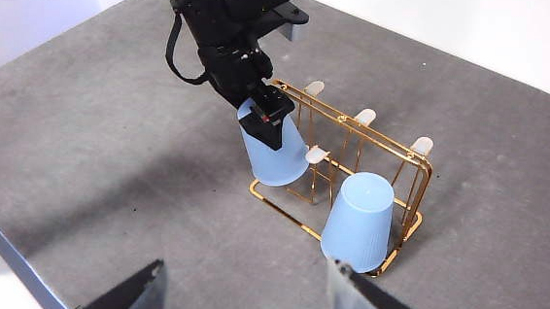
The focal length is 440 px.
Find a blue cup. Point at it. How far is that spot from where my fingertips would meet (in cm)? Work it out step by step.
Where the fingertips would meet: at (254, 270), depth ≈ 13.4 cm
Blue cup: at (356, 233), depth ≈ 48.4 cm
Ahead = object depth - fingertip depth = 48.4 - 13.4 = 35.0 cm
Right of the fingertips ≈ 11.2 cm
Down from the fingertips ≈ 2.7 cm
Distance = √(ahead² + right² + down²) = √(35.0² + 11.2² + 2.7²) = 36.8 cm
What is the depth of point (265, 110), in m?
0.45
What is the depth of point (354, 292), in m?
0.11
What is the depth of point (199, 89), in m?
0.81
